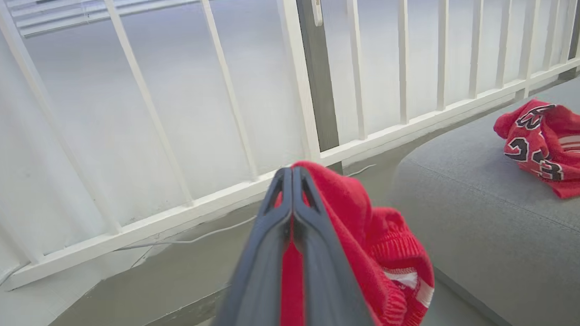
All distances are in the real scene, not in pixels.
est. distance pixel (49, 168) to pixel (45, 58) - 295 millimeters
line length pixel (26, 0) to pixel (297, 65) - 619 millimeters
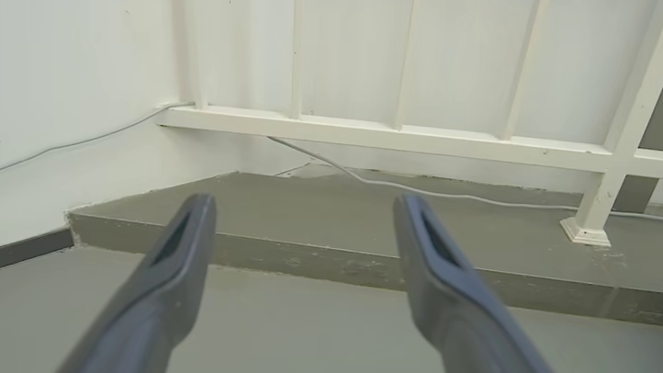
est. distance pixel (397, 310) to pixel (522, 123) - 563 millimeters
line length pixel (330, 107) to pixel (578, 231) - 595 millimeters
